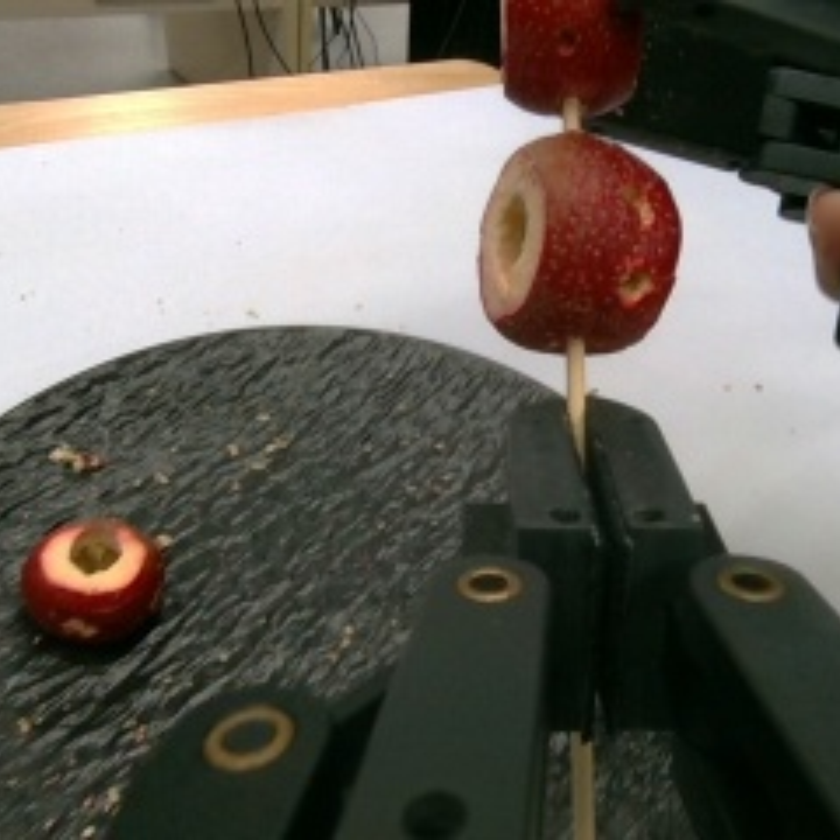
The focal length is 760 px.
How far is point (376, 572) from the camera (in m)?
0.21
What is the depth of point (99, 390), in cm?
22.2
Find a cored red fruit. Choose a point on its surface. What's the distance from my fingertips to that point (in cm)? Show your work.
Where the fingertips would meet: at (562, 470), depth ≈ 11.4 cm
Cored red fruit: at (582, 222), depth ≈ 8.1 cm
Ahead = object depth − fingertip depth = 8.1 − 11.4 = -3.3 cm
Right of the fingertips ≈ -0.1 cm
Down from the fingertips ≈ -2.8 cm
Straight-line distance = √(ahead² + right² + down²) = √((-3.3)² + (-0.1)² + (-2.8)²) = 4.3 cm
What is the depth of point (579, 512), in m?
0.08
